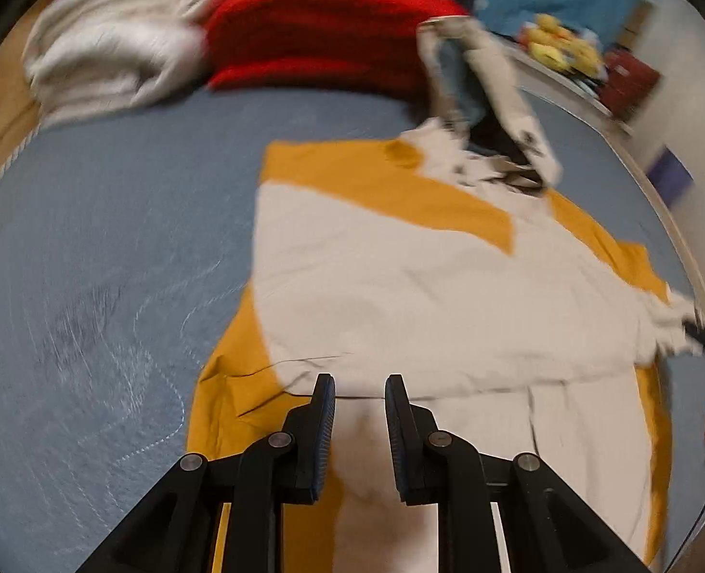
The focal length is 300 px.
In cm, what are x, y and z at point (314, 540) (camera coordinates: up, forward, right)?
(-19.0, 15.9, -3.1)

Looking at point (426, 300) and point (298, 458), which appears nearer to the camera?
point (298, 458)

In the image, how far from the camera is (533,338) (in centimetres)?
25.9

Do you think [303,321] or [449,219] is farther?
[449,219]

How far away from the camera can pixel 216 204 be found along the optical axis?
313mm

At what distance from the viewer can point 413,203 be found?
0.31m

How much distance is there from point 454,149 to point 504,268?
0.18 meters

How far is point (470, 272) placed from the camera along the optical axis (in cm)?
28.4

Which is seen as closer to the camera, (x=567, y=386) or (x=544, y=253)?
(x=567, y=386)

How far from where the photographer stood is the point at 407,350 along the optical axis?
233 millimetres

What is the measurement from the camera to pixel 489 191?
1.200 feet

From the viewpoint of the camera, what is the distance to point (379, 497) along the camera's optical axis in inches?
7.02

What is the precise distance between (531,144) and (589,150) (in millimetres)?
640

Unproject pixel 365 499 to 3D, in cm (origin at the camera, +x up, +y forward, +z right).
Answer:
(-15.7, 17.8, 0.8)

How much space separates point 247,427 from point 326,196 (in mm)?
231

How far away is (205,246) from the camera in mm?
281

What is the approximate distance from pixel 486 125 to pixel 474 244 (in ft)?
0.83
